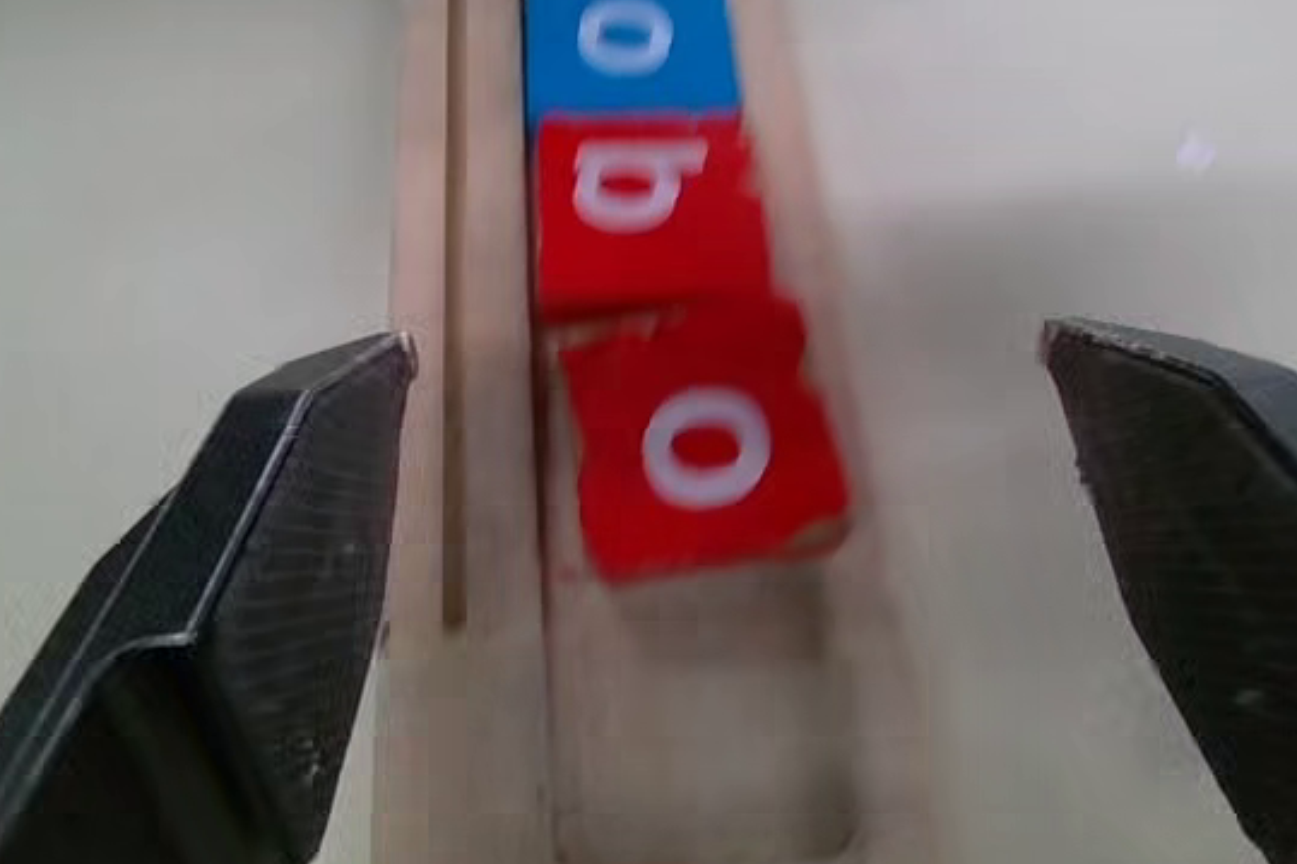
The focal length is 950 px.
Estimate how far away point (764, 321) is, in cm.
11.8
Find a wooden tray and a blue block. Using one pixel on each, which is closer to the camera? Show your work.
Wooden tray: at (708, 728), depth ≈ 10.4 cm
Blue block: at (624, 37), depth ≈ 14.5 cm
Comparison: 10.4 < 14.5
Closer: wooden tray
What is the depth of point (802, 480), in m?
0.107
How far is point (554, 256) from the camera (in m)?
0.123
